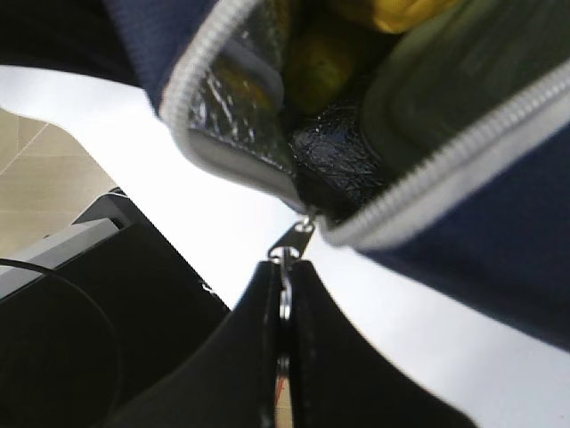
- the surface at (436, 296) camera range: 26 centimeters
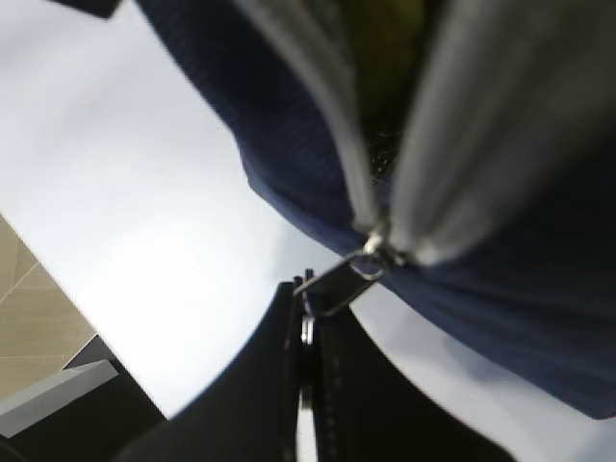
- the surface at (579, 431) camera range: 16 centimeters
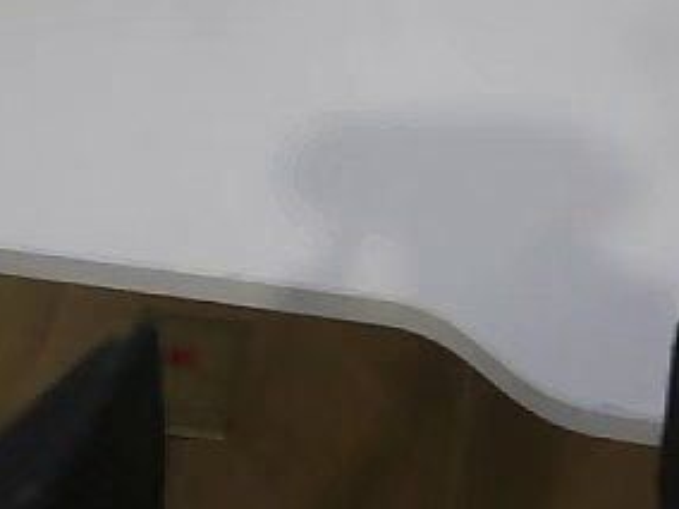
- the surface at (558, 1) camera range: 40 centimeters
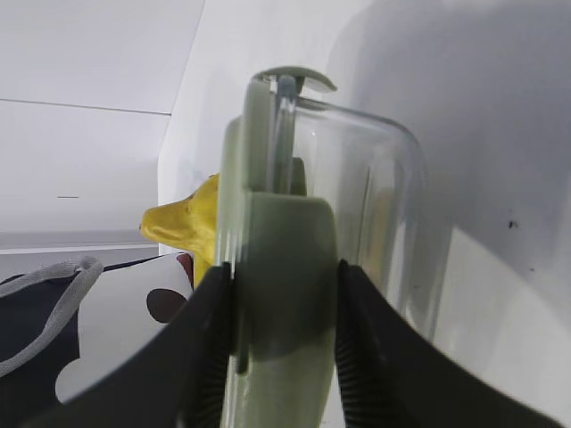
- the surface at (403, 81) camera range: 18 centimeters
